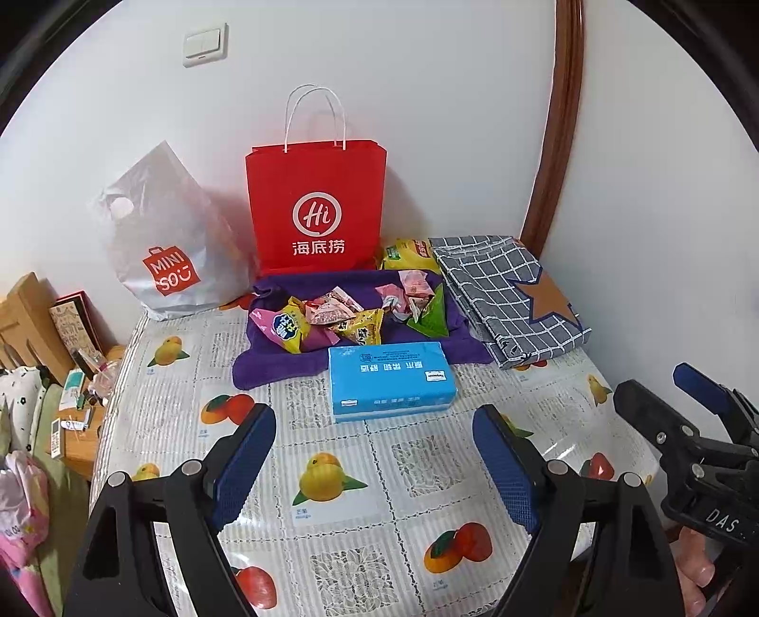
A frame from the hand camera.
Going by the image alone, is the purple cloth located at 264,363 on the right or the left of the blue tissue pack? left
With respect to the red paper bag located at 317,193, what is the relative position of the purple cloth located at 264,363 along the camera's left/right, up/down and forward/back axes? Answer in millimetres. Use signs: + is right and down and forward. -59, +271, -53
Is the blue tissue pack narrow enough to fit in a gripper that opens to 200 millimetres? yep
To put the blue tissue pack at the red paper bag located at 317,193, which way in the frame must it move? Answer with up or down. up
